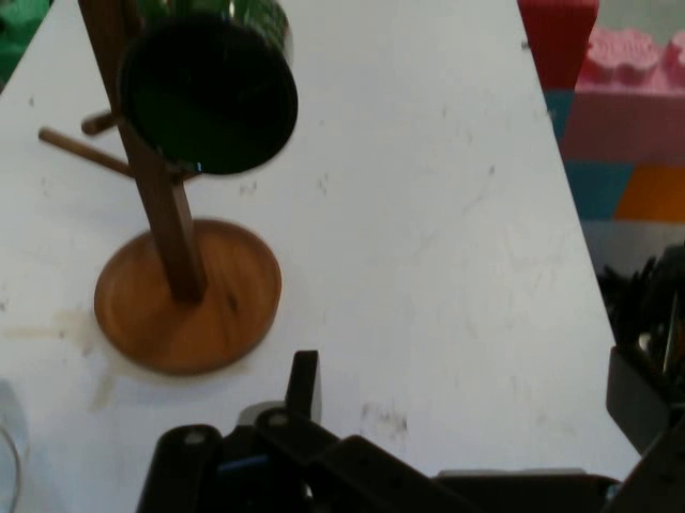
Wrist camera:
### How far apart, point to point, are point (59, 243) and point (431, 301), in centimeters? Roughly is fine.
~34 cm

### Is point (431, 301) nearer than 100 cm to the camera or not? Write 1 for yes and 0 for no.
1

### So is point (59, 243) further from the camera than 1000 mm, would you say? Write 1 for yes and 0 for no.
0

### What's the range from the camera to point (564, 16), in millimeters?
~1021 mm

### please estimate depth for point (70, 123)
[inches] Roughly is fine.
~27 in

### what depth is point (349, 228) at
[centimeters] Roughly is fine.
~59 cm

